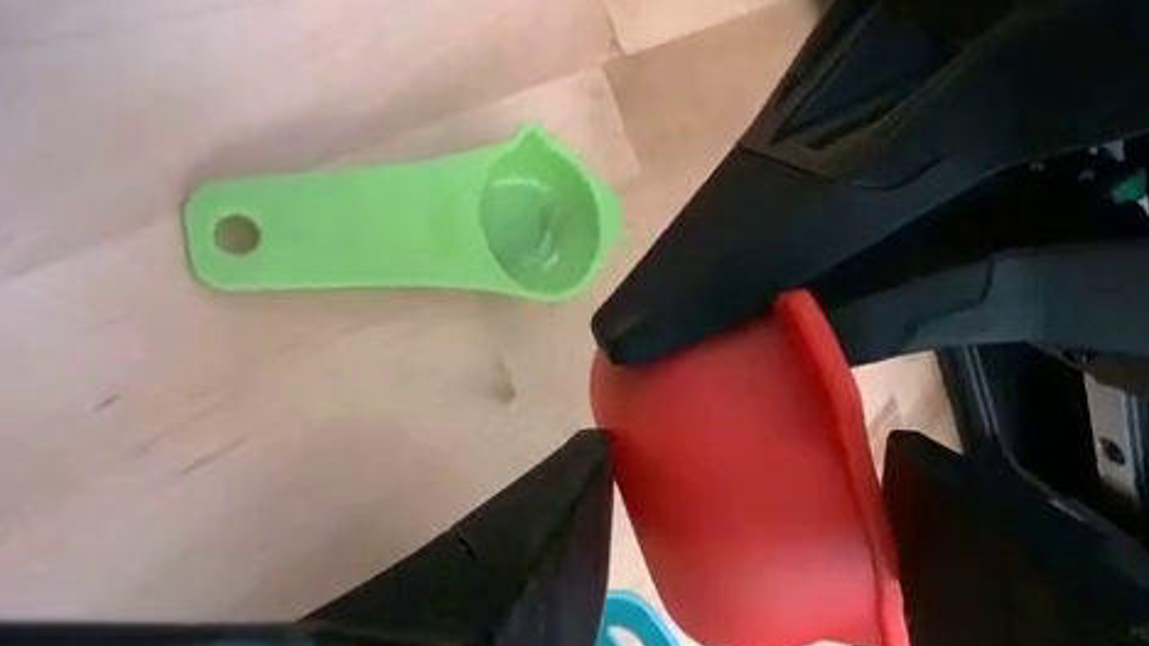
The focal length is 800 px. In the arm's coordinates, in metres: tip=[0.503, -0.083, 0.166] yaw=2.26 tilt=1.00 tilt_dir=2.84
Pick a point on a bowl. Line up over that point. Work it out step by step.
Bowl: at (737, 497)
Spot straight below the gripper: (745, 461)
Error right in the image ≈ -0.004 m
Error up in the image ≈ -0.005 m
Image right, in the arm's axes = (cos(yaw), sin(yaw)) = (cos(2.26), sin(2.26)) = (-0.636, 0.772)
Image up, in the arm's axes = (-sin(yaw), cos(yaw)) = (-0.772, -0.636)
Move = error right × image right + error up × image up = -0.004 × (-0.636, 0.772) + (-0.005) × (-0.772, -0.636) = (0.006, 0.000) m
Goal = tip + move = (0.503, -0.083) + (0.006, 0.000) = (0.509, -0.083) m
Distance to move = √(0.006² + 0.000²) = 0.006 m
Lined up before moving (within 0.02 m)? 0.006 < 0.02, so yes
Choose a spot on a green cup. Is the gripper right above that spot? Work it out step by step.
Green cup: at (411, 237)
Spot straight below the gripper: (745, 461)
Error right in the image ≈ 0.038 m (measured parallel to the ground, though from here the point appears left of the landing spot)
Error up in the image ≈ 0.059 m
Image right, in the arm's axes = (cos(yaw), sin(yaw)) = (cos(2.26), sin(2.26)) = (-0.636, 0.772)
Image up, in the arm's axes = (-sin(yaw), cos(yaw)) = (-0.772, -0.636)
Move = error right × image right + error up × image up = 0.038 × (-0.636, 0.772) + 0.059 × (-0.772, -0.636) = (-0.070, -0.008) m
Goal = tip + move = (0.503, -0.083) + (-0.070, -0.008) = (0.433, -0.091) m
Distance to move = √((-0.070)² + (-0.008)²) = 0.070 m
Lined up (within 0.02 m)? 0.070 ≥ 0.02, so no
